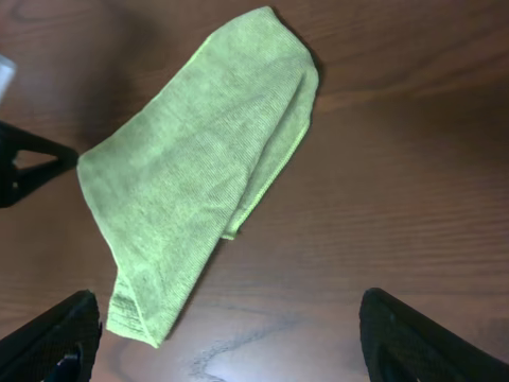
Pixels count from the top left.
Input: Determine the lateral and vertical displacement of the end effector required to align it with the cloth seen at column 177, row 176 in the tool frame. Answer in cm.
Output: To line the gripper up with the cloth seen at column 177, row 176 in its own frame, it should move 4.9 centimeters left and 6.0 centimeters down.
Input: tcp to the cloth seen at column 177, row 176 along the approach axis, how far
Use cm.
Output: 24.5 centimeters ahead.
